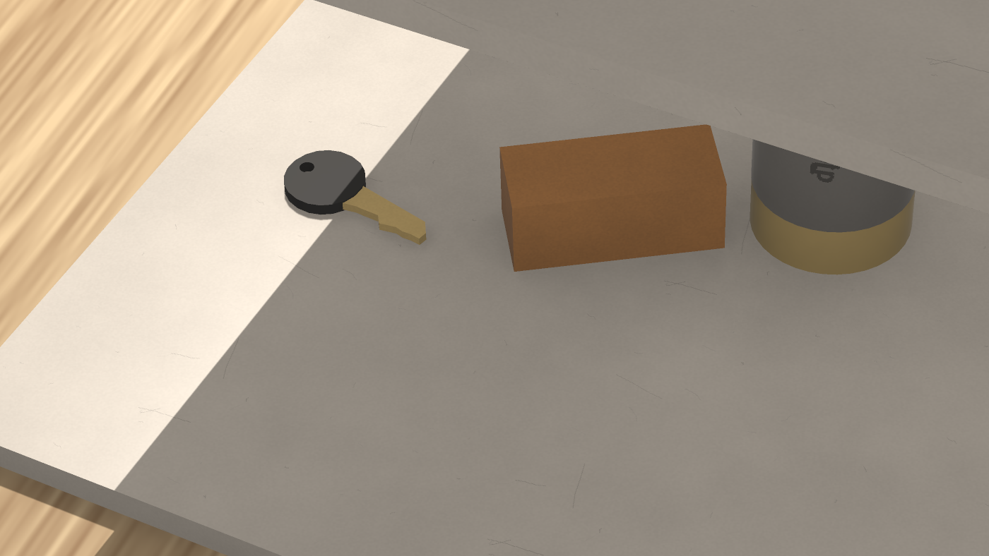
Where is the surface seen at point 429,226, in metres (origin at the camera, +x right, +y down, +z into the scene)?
(-0.017, -0.013, 0.819)

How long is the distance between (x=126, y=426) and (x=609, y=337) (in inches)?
4.84

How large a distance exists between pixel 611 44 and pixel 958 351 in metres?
0.23

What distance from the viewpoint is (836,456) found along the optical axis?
2.484ft

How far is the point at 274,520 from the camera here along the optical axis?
74.7cm

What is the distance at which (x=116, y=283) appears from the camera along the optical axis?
31.77 inches

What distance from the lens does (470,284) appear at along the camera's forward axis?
2.635 feet

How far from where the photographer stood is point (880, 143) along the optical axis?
0.56 m

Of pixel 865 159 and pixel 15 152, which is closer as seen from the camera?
pixel 865 159

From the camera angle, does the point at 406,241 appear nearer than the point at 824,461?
No

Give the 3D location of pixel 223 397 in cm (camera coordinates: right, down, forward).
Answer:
(-6.7, 3.0, 77.7)

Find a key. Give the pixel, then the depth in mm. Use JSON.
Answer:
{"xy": [345, 191], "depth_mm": 825}

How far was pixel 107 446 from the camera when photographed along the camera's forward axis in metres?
0.77

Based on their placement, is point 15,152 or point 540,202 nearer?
point 540,202

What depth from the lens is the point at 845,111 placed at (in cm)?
56.8

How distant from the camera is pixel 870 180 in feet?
2.56

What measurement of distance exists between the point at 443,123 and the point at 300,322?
0.08 metres

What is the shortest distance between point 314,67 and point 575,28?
0.29m
